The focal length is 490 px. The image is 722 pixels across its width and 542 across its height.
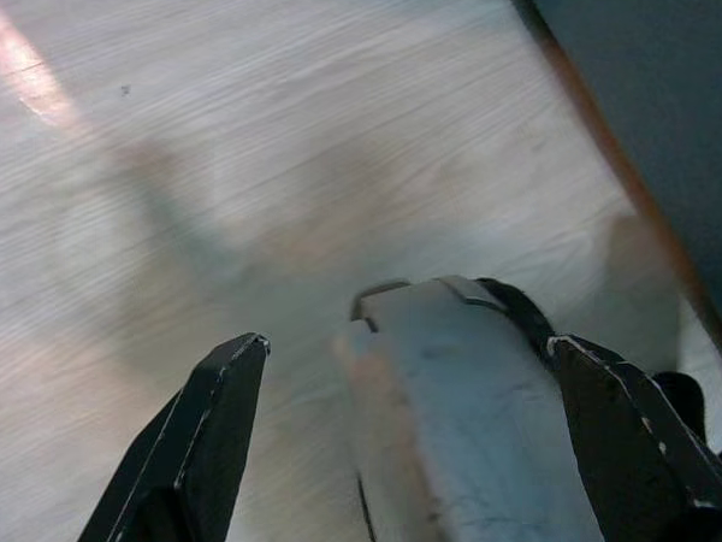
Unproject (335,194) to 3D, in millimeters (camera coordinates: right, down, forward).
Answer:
(-22, -67, 427)

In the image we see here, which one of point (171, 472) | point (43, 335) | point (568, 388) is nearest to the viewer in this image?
point (171, 472)

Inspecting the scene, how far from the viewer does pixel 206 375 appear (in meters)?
0.084

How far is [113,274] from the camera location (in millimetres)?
389

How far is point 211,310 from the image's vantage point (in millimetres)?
396

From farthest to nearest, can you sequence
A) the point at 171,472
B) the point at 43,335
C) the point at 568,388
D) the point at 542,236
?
the point at 542,236
the point at 43,335
the point at 568,388
the point at 171,472

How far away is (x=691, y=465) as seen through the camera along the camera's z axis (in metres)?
0.066

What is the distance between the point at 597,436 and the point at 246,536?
0.351 metres

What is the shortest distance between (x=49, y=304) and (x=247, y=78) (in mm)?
244

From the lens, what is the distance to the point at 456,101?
0.458m

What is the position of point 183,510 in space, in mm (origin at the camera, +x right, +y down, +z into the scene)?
(-25, 33, 68)

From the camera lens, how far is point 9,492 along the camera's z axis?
1.144 ft

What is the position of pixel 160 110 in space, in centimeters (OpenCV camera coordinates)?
(-16.9, -13.6, 41.3)

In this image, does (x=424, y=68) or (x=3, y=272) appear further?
(x=424, y=68)

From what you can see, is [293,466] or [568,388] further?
[293,466]

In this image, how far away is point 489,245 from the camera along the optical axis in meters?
0.442

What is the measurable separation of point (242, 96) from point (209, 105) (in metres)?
0.029

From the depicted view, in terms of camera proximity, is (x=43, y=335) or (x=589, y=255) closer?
(x=43, y=335)

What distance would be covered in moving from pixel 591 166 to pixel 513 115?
0.093 metres

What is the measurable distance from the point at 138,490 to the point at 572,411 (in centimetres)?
8.3

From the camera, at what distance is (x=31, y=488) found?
1.153 ft

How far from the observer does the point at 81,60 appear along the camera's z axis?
40.9 cm
